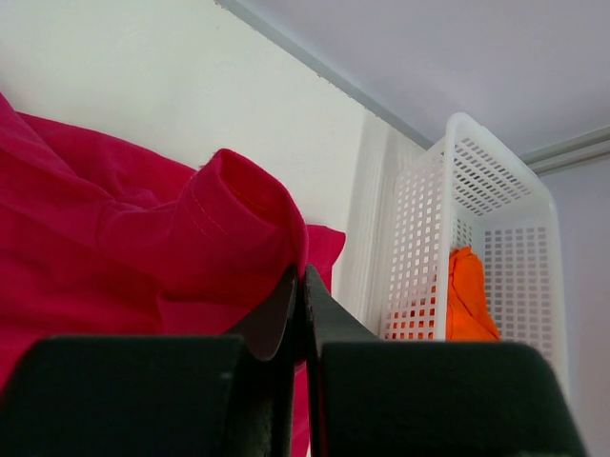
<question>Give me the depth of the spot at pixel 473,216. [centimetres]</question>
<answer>roughly 55.5 cm</answer>
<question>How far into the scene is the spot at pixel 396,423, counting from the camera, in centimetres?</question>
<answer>roughly 2.9 cm</answer>
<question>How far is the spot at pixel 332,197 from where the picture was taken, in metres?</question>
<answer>roughly 0.410 m</answer>
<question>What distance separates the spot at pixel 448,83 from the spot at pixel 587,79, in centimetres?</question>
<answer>roughly 14.8 cm</answer>
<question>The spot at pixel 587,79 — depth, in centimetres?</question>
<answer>roughly 41.6 cm</answer>
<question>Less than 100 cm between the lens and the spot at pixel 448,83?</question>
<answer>yes</answer>
